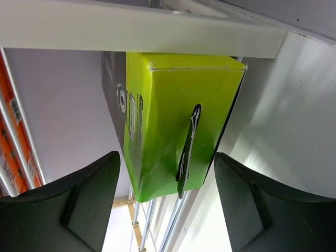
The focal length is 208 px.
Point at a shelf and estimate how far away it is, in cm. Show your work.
Position in the image: (142, 28)
Opposite edges: (142, 51), (143, 10)
Size in pixels = √((143 - 142)² + (51 - 10)²) = 41 px
Real size ≈ 1.8 cm
Distance from the camera = focal length × real size / size in pixels = 208 × 1.8 / 41 = 9.1 cm
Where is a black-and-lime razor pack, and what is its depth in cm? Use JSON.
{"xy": [173, 115], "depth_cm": 11.0}
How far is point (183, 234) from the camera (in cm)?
27.7
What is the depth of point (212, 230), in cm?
20.9
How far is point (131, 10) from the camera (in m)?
0.088
